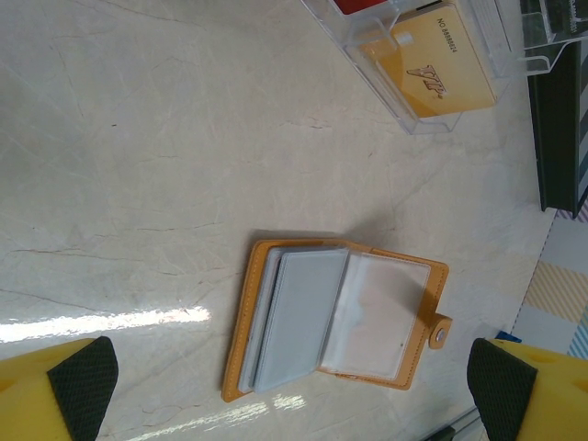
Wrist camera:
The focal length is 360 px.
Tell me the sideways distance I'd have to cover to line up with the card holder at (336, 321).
Just about 0.034 m to the right.
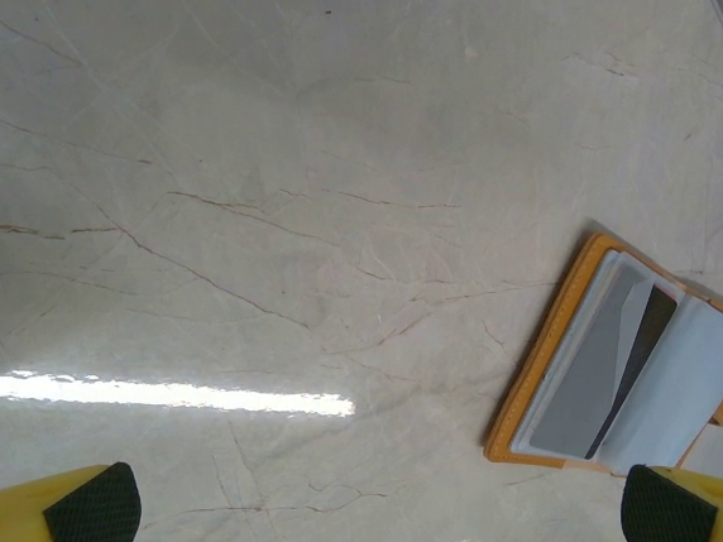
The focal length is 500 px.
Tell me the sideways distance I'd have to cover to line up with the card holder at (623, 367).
Just about 0.113 m to the right.
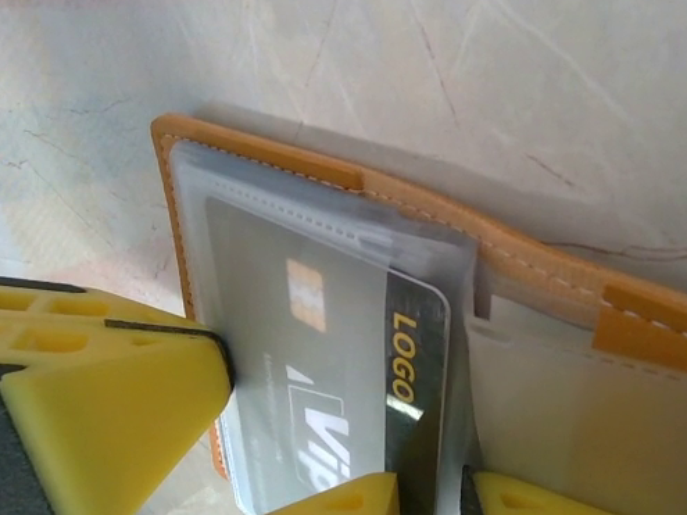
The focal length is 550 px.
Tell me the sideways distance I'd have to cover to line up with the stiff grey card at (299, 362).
Just about 0.024 m to the left.
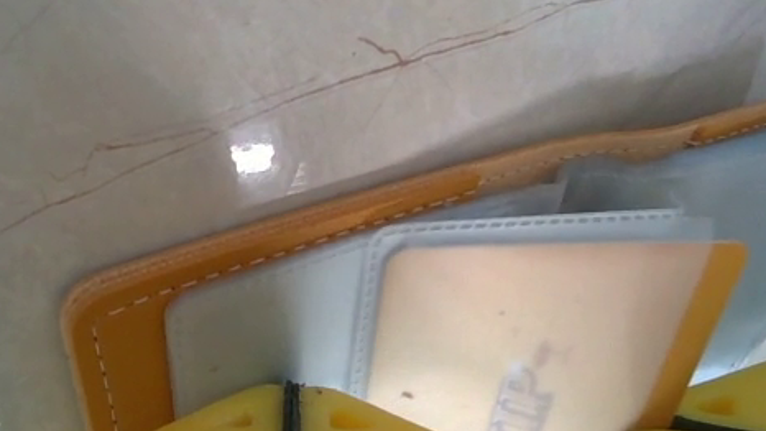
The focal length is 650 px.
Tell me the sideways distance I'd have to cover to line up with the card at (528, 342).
Just about 0.037 m to the right.
